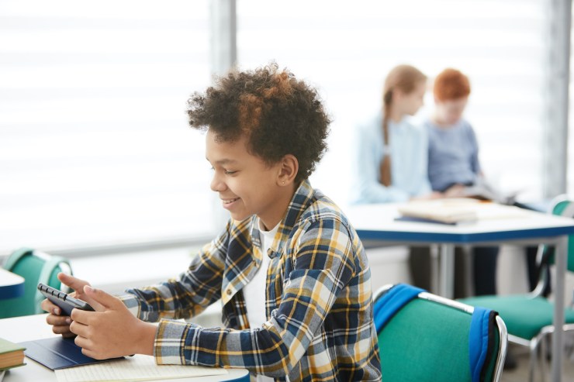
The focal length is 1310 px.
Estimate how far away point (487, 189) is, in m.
4.652
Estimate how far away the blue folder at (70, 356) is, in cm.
266.8
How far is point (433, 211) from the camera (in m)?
3.896
